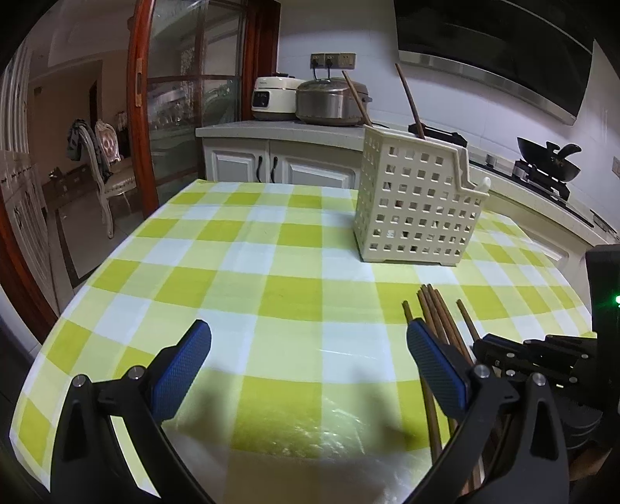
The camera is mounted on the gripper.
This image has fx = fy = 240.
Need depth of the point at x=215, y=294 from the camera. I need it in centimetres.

22 centimetres.

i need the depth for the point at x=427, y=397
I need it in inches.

6 inches.

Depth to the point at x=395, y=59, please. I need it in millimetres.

808 millimetres.

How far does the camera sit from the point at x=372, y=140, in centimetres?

23 centimetres.

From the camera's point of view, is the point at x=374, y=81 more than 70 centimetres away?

Yes.

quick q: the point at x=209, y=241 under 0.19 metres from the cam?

No.

